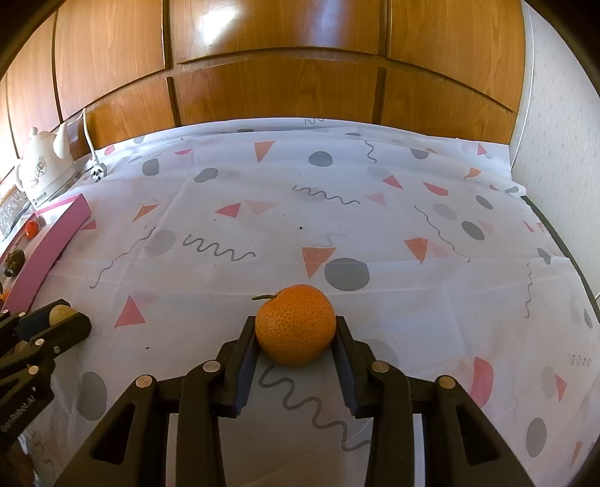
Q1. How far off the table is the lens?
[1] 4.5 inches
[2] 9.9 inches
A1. 1

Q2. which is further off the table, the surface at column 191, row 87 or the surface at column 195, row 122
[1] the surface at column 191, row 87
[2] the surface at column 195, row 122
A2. 1

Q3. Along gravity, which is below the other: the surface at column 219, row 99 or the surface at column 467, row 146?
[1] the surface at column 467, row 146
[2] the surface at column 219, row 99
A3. 1

